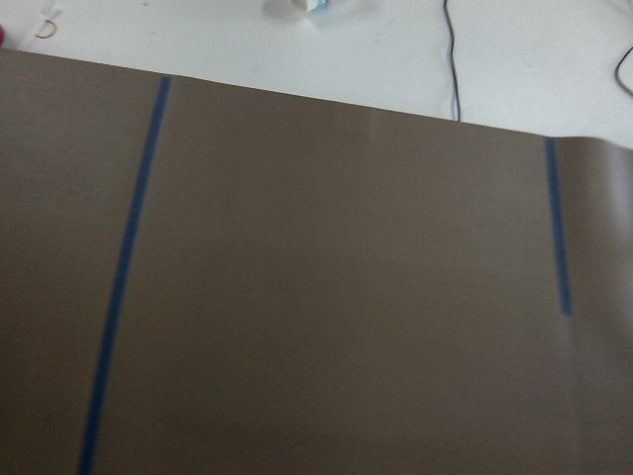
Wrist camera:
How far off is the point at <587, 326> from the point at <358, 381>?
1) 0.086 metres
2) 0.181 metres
2
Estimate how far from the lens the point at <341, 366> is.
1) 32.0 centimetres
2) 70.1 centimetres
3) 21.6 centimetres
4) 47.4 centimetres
1
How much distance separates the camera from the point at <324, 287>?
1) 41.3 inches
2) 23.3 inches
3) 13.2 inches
3
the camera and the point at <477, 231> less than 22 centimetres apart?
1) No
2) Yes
1
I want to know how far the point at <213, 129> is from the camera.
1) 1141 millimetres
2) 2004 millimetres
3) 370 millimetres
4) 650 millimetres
3
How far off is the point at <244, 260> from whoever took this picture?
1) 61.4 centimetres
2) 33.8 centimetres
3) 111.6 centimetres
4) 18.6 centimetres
2
